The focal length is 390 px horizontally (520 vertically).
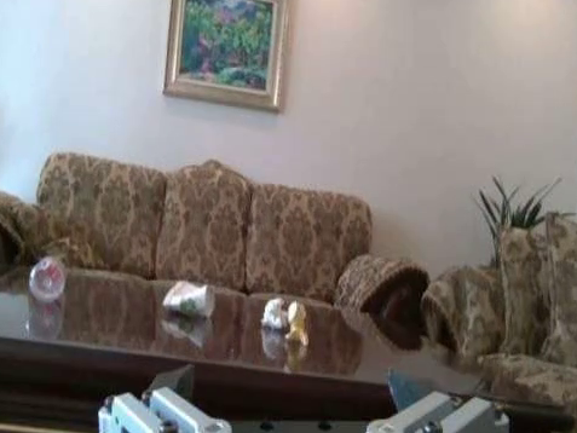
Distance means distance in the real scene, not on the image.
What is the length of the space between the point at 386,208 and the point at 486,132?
826mm

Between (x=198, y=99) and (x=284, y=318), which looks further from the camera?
(x=198, y=99)

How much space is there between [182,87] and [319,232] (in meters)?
1.194

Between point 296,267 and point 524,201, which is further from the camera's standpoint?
point 524,201

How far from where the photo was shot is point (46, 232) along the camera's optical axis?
187.4 cm

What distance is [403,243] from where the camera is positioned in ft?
9.073

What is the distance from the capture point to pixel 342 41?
110.19 inches

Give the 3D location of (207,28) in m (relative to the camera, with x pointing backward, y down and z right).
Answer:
(-2.705, -0.957, -0.550)

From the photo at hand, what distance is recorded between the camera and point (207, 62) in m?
2.705

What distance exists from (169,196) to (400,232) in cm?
156.0

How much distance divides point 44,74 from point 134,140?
27.09 inches

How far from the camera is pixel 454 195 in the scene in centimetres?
282.1

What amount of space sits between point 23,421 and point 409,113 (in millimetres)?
2698

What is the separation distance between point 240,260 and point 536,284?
4.818 feet

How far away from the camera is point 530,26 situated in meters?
2.934

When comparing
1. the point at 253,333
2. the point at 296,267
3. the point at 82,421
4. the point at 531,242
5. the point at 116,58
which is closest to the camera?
the point at 82,421

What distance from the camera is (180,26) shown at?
8.789 ft

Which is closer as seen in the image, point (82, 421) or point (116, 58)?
point (82, 421)

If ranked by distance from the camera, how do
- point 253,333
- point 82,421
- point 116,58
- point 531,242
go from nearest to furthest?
1. point 82,421
2. point 253,333
3. point 531,242
4. point 116,58

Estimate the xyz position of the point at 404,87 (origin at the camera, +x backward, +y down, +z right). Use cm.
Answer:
(-282.6, -67.0, 80.7)

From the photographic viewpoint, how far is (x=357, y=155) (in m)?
2.771

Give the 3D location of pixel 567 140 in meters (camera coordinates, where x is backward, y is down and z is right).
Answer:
(-2.924, -0.399, 1.986)

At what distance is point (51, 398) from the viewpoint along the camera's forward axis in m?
0.547
